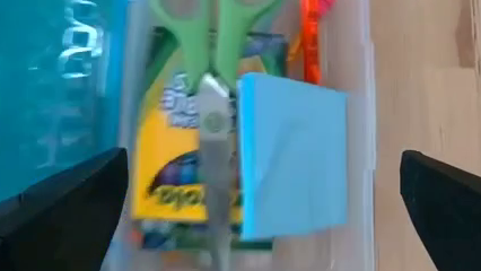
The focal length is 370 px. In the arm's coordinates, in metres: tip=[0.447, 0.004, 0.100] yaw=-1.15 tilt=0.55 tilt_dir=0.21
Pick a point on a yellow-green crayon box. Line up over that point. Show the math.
Yellow-green crayon box: at (166, 182)
Spot straight below the gripper: (244, 171)
Error right in the image ≈ -0.036 m
Error up in the image ≈ -0.005 m
Image right, in the arm's axes = (cos(yaw), sin(yaw)) = (cos(-1.15), sin(-1.15)) = (0.408, -0.913)
Image up, in the arm's axes = (-sin(yaw), cos(yaw)) = (0.913, 0.408)
Move = error right × image right + error up × image up = -0.036 × (0.408, -0.913) + (-0.005) × (0.913, 0.408) = (-0.019, 0.031) m
Goal = tip + move = (0.447, 0.004) + (-0.019, 0.031) = (0.428, 0.035) m
Length of the move = √((-0.019)² + 0.031²) = 0.036 m
Lined up already (within 0.02 m)? 0.036 ≥ 0.02, so no
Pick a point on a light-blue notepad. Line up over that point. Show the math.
Light-blue notepad: at (293, 112)
Spot straight below the gripper: (244, 171)
Error right in the image ≈ 0.025 m
Error up in the image ≈ 0.029 m
Image right, in the arm's axes = (cos(yaw), sin(yaw)) = (cos(-1.15), sin(-1.15)) = (0.408, -0.913)
Image up, in the arm's axes = (-sin(yaw), cos(yaw)) = (0.913, 0.408)
Move = error right × image right + error up × image up = 0.025 × (0.408, -0.913) + 0.029 × (0.913, 0.408) = (0.037, -0.011) m
Goal = tip + move = (0.447, 0.004) + (0.037, -0.011) = (0.484, -0.007) m
Length of the move = √(0.037² + (-0.011)²) = 0.039 m
Lined up already (within 0.02 m)? 0.039 ≥ 0.02, so no
